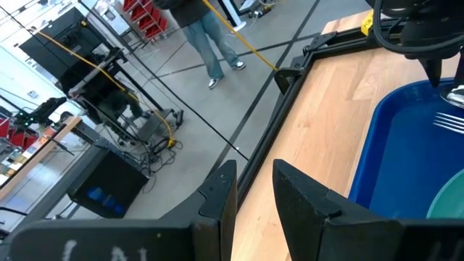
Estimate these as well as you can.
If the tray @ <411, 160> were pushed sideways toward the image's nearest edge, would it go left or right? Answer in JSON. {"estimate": "right"}
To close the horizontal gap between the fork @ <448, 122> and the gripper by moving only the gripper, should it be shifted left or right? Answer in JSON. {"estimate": "right"}
